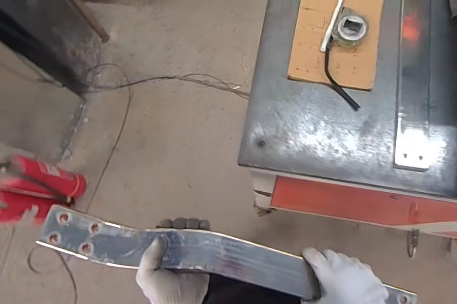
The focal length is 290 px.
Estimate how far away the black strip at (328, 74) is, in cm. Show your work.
Endpoints: (329, 39), (357, 111)
True size ≈ 15.1 cm
Size in pixels = sqrt((357 - 329)^2 + (111 - 39)^2) = 77 px
Distance = focal length * true size / size in pixels = 290 * 15.1 / 77 = 56.9 cm
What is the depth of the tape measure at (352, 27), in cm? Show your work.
Endpoints: (358, 13), (341, 45)
True size ≈ 7.2 cm
Size in pixels = sqrt((358 - 341)^2 + (45 - 13)^2) = 36 px
Distance = focal length * true size / size in pixels = 290 * 7.2 / 36 = 58.0 cm
